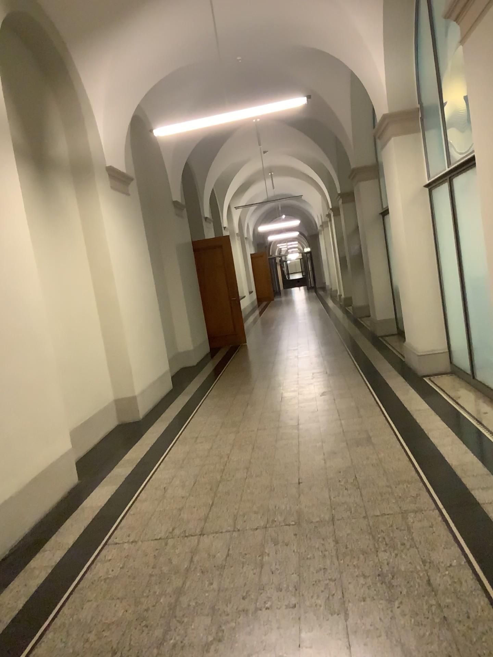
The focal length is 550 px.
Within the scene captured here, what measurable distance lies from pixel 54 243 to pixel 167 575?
3.13 m

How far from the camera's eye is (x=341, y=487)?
12.0ft

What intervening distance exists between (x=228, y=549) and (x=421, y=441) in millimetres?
1928

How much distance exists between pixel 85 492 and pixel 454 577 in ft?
9.27

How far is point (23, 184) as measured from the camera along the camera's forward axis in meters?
4.34

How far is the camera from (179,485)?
4.12 meters

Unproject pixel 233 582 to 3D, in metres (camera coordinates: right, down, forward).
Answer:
(-0.07, 1.28, 2.73)

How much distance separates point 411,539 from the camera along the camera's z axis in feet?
9.49

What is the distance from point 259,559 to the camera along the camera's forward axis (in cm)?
291

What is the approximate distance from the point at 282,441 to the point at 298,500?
3.89ft

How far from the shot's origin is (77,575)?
3057 mm

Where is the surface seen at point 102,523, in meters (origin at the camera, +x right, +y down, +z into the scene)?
(-0.97, 1.33, 3.68)

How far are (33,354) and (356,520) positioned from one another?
2654mm

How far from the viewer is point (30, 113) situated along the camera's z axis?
4703 mm

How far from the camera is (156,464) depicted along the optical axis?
15.2ft

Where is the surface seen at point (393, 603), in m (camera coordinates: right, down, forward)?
(0.64, 1.21, 2.39)

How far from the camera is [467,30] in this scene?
3.46m
